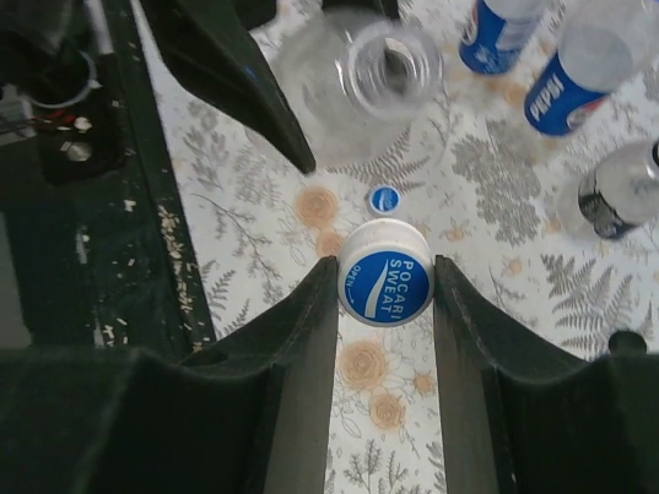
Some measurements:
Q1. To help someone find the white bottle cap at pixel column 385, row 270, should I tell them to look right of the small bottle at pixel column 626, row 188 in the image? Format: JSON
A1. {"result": "no"}

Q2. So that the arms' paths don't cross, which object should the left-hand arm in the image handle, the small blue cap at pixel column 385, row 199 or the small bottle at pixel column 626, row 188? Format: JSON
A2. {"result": "the small blue cap"}

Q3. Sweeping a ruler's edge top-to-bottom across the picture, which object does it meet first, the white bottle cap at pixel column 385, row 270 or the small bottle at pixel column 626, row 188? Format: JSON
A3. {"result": "the small bottle"}

